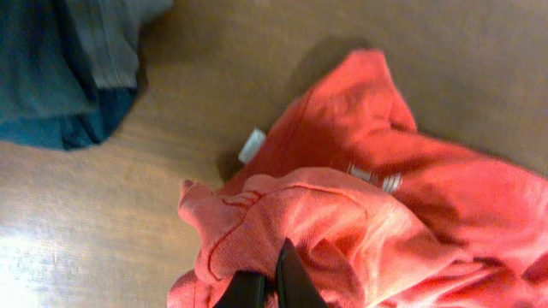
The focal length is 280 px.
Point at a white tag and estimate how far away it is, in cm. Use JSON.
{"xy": [258, 137], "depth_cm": 27.9}
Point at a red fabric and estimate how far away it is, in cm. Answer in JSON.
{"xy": [440, 245], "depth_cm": 28.0}
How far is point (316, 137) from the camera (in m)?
0.278
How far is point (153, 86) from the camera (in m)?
0.258
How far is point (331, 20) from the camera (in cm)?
28.5
